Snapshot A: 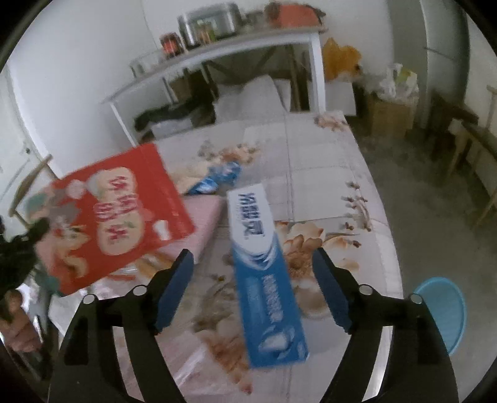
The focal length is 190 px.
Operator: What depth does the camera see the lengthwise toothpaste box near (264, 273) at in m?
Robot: Roughly 0.157 meters.
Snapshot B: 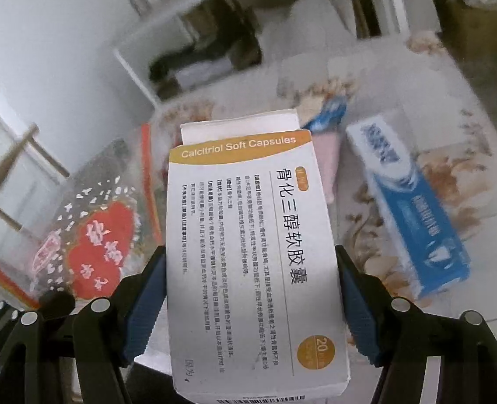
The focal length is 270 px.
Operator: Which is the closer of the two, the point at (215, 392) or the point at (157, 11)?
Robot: The point at (215, 392).
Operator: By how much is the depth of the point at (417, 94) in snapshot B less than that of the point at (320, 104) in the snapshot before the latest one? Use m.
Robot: 0.332 meters.
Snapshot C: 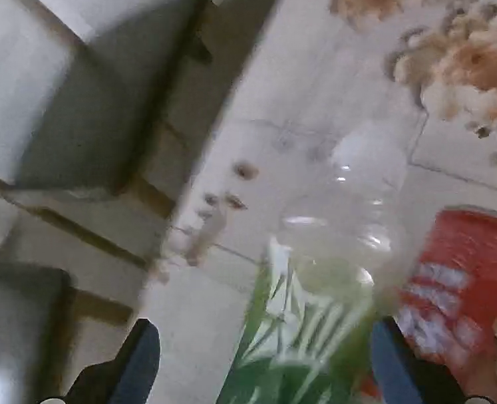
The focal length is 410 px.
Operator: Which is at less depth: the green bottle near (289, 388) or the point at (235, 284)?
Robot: The green bottle near (289, 388).
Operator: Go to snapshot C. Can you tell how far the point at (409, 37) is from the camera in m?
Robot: Roughly 0.299 meters.
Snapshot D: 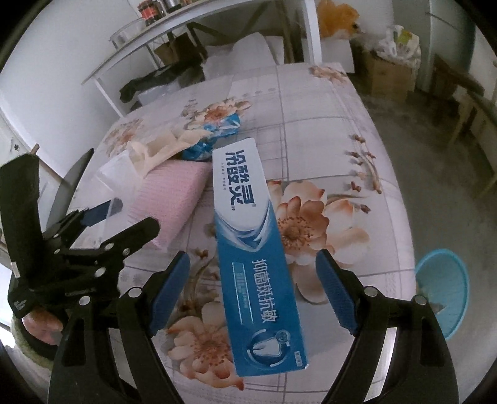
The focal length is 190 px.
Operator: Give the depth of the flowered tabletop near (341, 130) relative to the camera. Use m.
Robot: Roughly 0.206 meters.
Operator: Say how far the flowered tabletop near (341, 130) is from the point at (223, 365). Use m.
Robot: Roughly 0.273 meters.
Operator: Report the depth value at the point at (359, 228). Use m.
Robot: Roughly 0.145 meters.
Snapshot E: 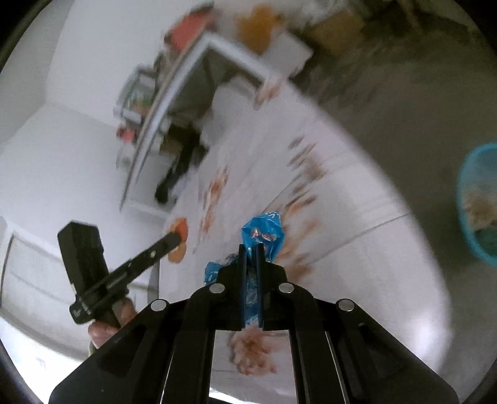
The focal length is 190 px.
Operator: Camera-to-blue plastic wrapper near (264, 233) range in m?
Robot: Roughly 0.124 meters.
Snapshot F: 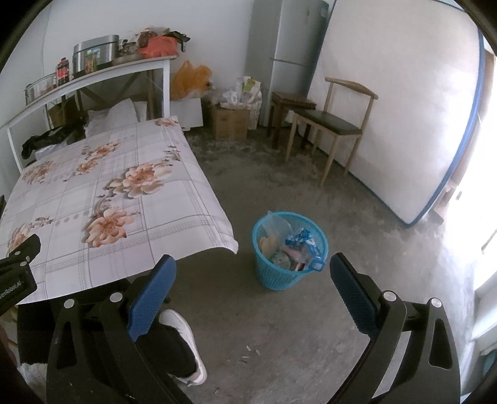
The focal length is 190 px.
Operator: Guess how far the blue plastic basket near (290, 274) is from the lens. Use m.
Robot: Roughly 0.510 meters.
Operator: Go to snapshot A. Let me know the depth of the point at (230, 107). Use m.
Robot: Roughly 1.078 meters.
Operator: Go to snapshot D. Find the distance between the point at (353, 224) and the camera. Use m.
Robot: Roughly 0.148 meters.
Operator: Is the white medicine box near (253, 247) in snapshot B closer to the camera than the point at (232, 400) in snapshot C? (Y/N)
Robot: Y.
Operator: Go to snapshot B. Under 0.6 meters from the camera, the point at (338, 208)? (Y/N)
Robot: Y.
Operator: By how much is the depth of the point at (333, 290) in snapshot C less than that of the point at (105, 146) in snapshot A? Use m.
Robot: 1.058 meters.
